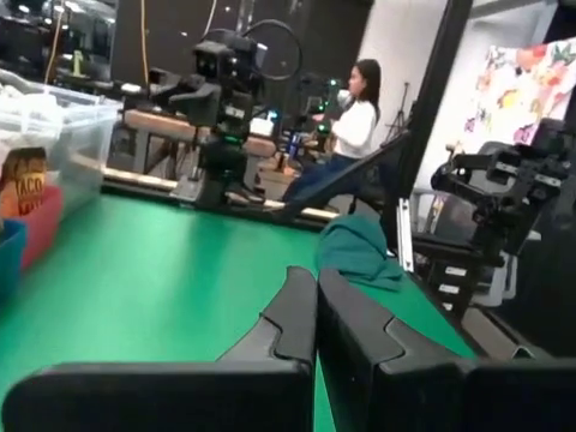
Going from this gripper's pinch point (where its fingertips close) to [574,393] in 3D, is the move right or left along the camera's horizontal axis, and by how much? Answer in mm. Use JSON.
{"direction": "right", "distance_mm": 19}

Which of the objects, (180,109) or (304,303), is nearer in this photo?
(304,303)

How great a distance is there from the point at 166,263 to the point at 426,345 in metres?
0.501

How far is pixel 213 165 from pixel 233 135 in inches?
5.63

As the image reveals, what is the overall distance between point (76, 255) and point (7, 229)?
0.373 feet

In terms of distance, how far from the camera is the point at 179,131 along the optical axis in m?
2.089

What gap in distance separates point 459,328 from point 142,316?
43.6 cm

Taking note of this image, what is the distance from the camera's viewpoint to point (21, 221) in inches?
15.00

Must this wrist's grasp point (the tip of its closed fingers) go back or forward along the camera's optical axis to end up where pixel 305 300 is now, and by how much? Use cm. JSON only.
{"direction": "back", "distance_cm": 2.8}

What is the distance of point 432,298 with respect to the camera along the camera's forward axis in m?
0.635

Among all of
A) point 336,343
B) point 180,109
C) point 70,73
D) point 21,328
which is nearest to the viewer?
point 336,343

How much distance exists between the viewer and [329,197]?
2.570 feet

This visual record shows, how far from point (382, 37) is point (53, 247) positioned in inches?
170.07

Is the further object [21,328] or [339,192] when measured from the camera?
[339,192]

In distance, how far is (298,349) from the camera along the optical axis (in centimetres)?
6.2

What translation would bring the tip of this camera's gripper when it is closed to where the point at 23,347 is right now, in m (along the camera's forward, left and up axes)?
(0.207, 0.230, -0.090)

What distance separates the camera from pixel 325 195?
775 mm

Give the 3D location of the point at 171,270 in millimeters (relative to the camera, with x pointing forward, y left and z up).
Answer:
(507, 154, -72)

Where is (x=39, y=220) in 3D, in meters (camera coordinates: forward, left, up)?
(0.440, 0.290, -0.005)

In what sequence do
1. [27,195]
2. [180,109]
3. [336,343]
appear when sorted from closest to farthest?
[336,343] → [27,195] → [180,109]

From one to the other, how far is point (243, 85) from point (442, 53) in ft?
1.363

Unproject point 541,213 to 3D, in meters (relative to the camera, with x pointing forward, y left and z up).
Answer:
(0.576, -0.371, 0.004)

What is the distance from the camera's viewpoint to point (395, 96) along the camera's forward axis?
4.257 m

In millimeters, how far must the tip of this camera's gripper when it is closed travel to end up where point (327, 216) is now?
730

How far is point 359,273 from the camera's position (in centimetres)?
62.9

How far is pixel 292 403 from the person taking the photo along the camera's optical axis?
0.036 metres
